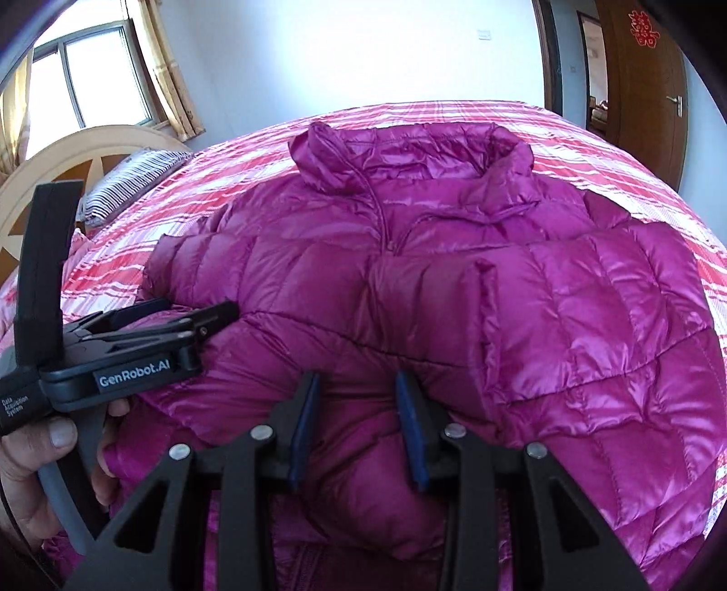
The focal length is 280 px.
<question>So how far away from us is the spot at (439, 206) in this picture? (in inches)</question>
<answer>8.0</answer>
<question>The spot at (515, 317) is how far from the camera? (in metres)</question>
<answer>0.108</answer>
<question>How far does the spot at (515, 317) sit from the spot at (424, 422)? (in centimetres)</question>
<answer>6.6</answer>
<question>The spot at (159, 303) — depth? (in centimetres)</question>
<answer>18.6</answer>
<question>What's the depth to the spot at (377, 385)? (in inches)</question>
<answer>4.4</answer>
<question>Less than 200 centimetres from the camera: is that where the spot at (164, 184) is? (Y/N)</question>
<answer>Y.</answer>
